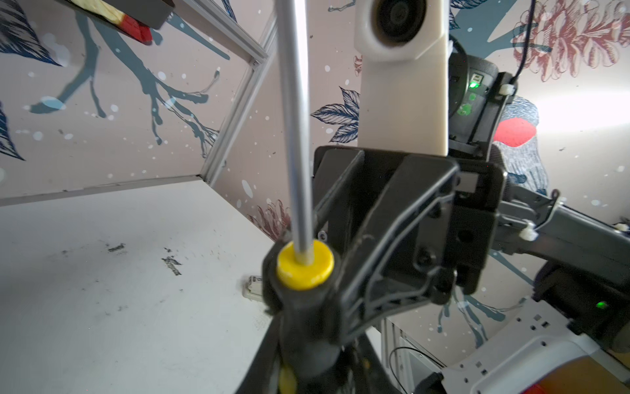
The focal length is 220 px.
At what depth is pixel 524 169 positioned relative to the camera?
1.766 ft

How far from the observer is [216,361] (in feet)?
1.119

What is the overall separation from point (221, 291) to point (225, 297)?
0.014 m

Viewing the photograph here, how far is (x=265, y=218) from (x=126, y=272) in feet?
1.405

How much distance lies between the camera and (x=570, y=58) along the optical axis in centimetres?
48.6

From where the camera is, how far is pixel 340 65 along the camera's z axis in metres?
0.621

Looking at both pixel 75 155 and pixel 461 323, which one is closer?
pixel 75 155

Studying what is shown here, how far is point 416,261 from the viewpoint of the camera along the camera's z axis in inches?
3.95

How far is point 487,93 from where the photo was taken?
0.537 ft

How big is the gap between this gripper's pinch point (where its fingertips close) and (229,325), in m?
0.379

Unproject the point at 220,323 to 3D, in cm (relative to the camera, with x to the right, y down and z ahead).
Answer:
(-16.4, 21.7, 39.1)

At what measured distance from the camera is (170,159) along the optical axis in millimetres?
631

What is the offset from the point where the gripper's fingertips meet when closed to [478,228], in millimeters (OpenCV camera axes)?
(84, -34, 17)

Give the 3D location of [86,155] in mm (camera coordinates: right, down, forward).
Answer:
(-463, -70, 448)

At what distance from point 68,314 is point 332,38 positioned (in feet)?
2.436

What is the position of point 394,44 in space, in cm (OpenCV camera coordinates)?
(3.7, -6.4, 10.2)

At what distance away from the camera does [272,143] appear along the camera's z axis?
0.718 metres

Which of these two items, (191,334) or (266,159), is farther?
(266,159)

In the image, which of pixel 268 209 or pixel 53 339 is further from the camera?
pixel 268 209

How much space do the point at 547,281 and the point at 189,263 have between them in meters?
0.599

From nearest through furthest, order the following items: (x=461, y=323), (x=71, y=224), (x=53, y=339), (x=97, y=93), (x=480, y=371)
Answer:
(x=53, y=339) < (x=480, y=371) < (x=71, y=224) < (x=97, y=93) < (x=461, y=323)

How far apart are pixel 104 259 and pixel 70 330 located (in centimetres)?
11.2

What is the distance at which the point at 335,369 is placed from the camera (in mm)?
64

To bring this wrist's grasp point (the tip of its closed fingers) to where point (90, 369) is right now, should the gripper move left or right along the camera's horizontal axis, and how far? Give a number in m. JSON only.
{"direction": "left", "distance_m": 0.262}

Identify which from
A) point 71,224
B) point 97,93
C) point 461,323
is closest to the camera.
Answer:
point 71,224

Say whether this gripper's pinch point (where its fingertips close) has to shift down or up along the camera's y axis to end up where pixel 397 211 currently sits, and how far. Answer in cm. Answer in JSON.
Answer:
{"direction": "up", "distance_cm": 4.5}

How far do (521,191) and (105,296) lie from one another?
1.715 feet
